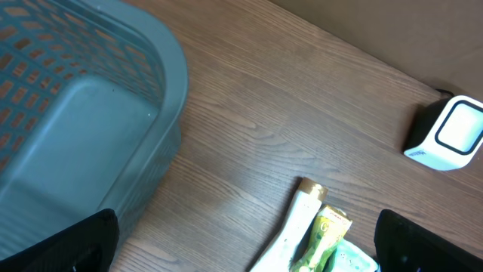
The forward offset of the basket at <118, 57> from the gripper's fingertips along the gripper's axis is 22.7 centimetres.
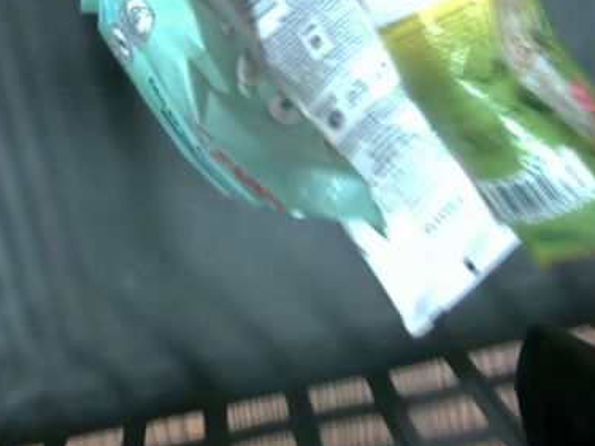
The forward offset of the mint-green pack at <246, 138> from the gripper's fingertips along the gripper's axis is 8.2 centimetres.
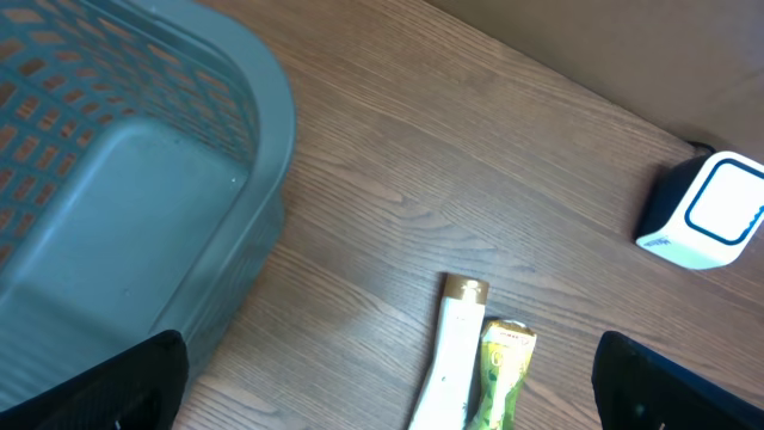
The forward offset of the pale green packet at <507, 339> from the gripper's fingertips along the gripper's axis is 24.7 centimetres.
